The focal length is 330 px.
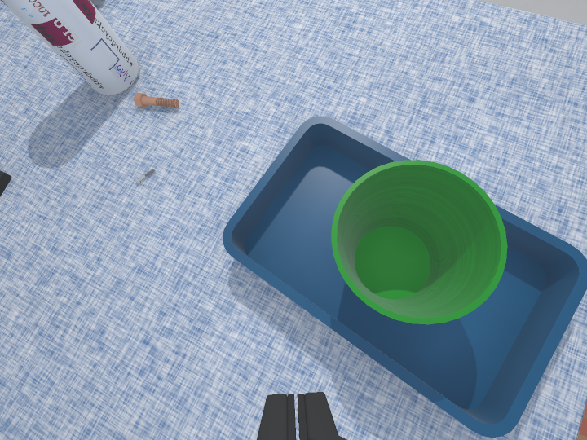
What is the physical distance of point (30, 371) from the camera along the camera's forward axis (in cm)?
27.7

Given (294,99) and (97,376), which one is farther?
(294,99)

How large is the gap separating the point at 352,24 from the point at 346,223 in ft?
0.775

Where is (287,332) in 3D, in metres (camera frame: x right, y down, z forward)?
(-0.005, 0.087, 0.259)

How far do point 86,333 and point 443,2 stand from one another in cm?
44.7

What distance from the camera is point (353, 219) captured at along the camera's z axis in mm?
219

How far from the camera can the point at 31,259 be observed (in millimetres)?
306

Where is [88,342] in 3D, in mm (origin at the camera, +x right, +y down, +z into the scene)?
(-170, 102, 277)

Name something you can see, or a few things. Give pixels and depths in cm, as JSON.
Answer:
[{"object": "bolt", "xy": [144, 176], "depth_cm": 31.1}, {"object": "cup", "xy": [419, 242], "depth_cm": 25.9}, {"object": "tray", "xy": [445, 356], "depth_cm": 23.8}, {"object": "can", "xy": [81, 41], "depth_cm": 28.2}]

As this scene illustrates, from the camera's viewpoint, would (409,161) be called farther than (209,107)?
No

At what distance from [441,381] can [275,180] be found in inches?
7.47

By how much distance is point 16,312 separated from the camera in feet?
0.961

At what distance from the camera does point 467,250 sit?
0.666 ft

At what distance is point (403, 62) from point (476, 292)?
23.4 centimetres

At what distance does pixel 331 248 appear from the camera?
0.270m

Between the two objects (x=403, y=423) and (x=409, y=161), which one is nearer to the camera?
(x=409, y=161)

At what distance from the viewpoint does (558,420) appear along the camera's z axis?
0.222m

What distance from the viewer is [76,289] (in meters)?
0.292
